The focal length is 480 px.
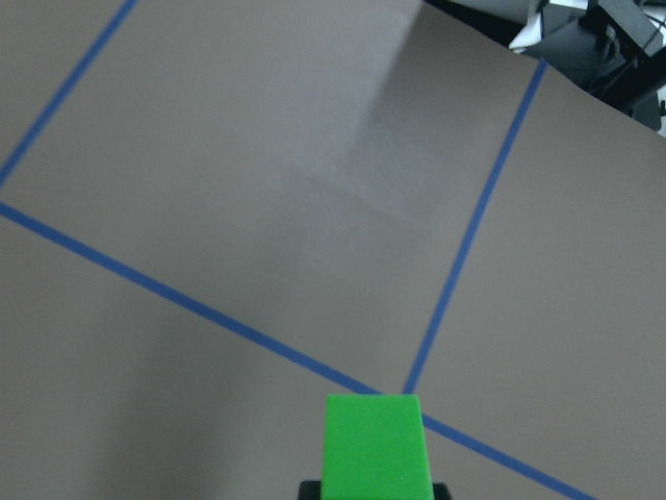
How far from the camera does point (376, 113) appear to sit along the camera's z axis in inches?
19.43

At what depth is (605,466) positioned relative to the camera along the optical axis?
460 millimetres

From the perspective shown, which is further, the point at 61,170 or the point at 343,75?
the point at 343,75

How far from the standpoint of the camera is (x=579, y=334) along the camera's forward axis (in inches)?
19.01

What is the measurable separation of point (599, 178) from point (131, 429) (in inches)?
20.69

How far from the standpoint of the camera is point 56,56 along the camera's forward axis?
44.5 cm

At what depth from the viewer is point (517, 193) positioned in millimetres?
504

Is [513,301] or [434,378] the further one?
[513,301]

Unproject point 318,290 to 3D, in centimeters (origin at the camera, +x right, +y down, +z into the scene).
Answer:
(-1.4, 3.9, 44.5)

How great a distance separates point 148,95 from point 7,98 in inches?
4.73

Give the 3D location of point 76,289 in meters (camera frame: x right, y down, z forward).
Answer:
(-0.218, 0.034, 0.407)

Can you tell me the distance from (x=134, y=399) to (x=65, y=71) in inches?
11.98

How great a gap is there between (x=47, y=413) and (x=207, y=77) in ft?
1.074

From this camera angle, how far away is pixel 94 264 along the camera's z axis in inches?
16.30

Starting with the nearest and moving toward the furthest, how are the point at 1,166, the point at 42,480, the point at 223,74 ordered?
the point at 42,480 → the point at 1,166 → the point at 223,74

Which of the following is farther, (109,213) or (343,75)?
(343,75)

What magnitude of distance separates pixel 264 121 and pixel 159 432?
0.295 m

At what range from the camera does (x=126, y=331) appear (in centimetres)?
40.8

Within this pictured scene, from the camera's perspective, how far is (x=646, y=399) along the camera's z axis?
482 mm

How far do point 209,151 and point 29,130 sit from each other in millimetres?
157

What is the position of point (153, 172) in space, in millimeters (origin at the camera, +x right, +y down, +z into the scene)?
(-165, -69, 440)

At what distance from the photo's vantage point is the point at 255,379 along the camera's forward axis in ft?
1.373

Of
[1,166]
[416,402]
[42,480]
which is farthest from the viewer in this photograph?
[1,166]
